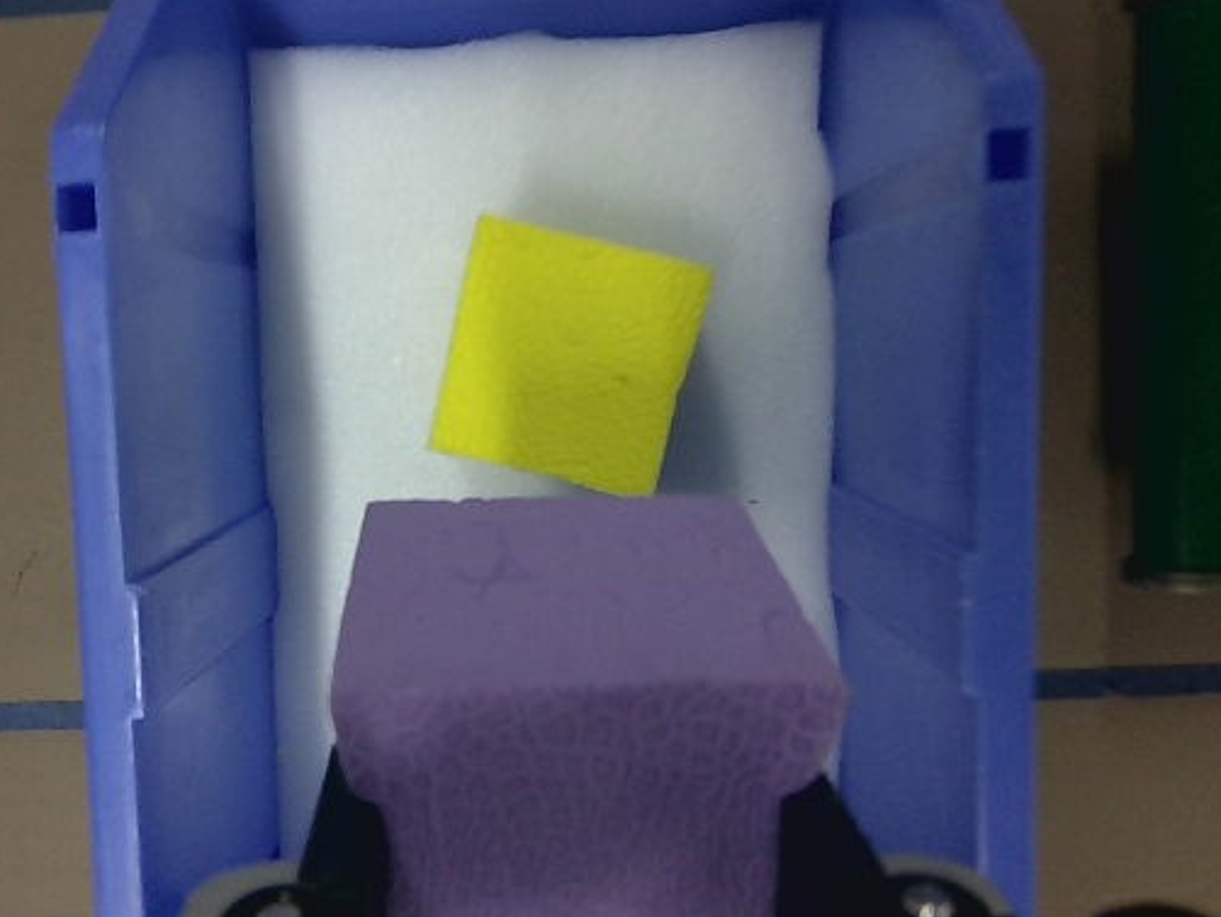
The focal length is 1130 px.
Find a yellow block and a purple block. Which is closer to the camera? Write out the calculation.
Yellow block: at (577, 329), depth ≈ 27.6 cm
Purple block: at (587, 689), depth ≈ 12.9 cm
Depths: 12.9 < 27.6
Closer to the camera: purple block
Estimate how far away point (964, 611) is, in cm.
23.4
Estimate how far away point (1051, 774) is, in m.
0.366
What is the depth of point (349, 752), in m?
0.131
